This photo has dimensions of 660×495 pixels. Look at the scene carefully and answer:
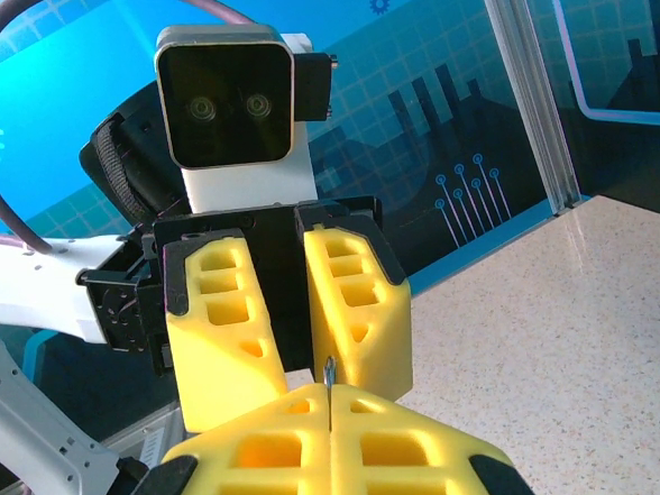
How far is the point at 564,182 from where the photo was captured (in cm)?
77.5

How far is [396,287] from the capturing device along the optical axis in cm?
12.5

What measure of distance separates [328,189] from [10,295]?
1.690 feet

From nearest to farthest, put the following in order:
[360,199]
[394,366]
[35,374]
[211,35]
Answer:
[394,366] < [211,35] < [360,199] < [35,374]

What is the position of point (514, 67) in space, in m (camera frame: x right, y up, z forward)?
(0.297, 0.289, 0.704)

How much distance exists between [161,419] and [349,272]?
0.770m

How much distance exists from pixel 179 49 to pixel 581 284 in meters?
0.598

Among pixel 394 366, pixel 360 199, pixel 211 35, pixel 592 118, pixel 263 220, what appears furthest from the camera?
pixel 592 118

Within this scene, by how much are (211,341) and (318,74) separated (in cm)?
9.7

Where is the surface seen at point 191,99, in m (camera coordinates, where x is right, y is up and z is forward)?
(-0.046, 0.049, 0.143)

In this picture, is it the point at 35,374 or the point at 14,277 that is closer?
the point at 14,277

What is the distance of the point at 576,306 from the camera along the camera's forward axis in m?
0.553

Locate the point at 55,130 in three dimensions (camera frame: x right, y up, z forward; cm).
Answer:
(-39.8, 16.9, 62.6)

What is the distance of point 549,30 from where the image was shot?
64.4 cm

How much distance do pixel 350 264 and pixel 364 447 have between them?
2.76 inches

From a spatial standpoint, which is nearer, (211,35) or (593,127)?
(211,35)

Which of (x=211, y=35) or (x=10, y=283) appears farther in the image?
(x=10, y=283)

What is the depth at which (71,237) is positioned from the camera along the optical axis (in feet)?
2.229

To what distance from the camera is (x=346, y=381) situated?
0.339 ft

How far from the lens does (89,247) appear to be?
0.302m

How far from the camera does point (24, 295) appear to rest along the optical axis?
0.282 metres

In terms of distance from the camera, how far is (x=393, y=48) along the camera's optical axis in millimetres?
677

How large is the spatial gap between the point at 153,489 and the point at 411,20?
0.734 metres
